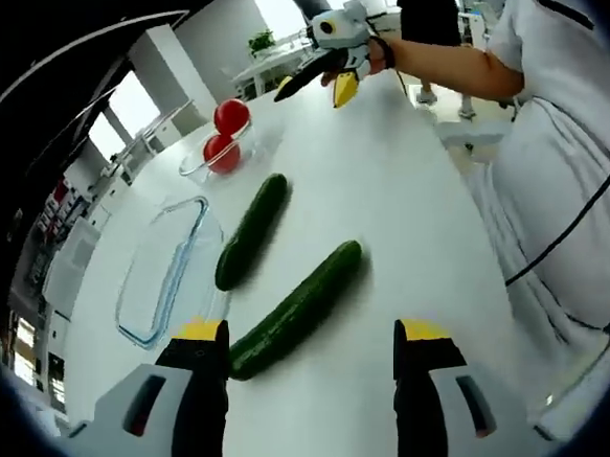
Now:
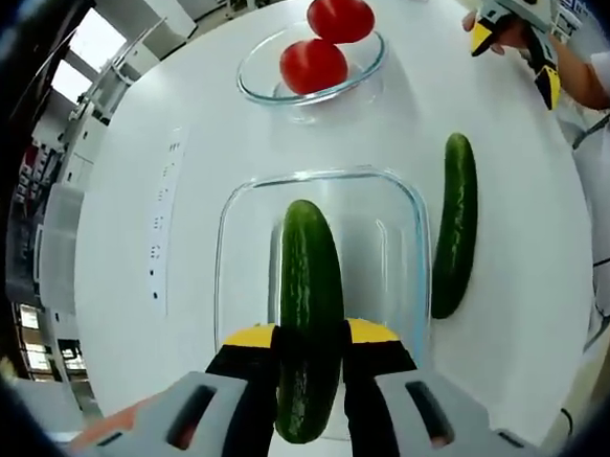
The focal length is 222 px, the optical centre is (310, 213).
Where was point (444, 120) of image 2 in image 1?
[286, 169]
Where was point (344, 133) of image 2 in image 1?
[227, 191]
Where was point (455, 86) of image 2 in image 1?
[312, 142]
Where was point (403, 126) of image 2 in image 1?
[257, 180]
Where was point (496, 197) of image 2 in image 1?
[304, 211]
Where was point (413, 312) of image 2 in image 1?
[220, 291]
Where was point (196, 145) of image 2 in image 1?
[167, 204]
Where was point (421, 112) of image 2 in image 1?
[273, 169]
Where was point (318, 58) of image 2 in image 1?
[214, 147]
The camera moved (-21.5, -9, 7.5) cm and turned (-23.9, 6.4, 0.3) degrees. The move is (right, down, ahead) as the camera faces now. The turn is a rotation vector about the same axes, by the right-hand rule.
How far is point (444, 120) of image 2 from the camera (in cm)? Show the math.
In image 1: (286, 169)
Lens distortion: too large to triangulate
Depth ≈ 19.2 cm
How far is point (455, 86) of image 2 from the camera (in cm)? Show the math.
In image 1: (312, 142)
Lens distortion: too large to triangulate
Depth ≈ 19.8 cm
